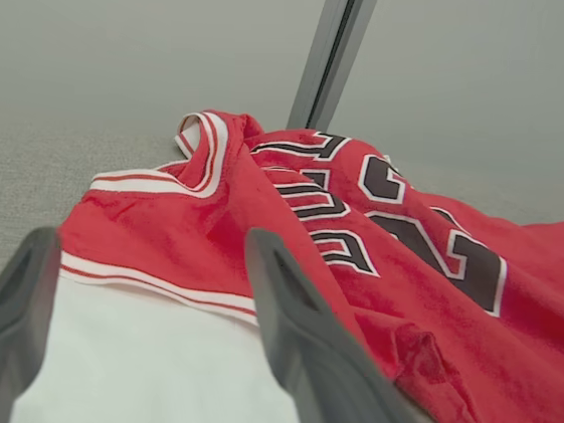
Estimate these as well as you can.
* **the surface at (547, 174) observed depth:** 877 mm
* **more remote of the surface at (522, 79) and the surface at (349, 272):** the surface at (522, 79)
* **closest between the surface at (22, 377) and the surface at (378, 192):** the surface at (22, 377)
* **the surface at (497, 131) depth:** 829 mm
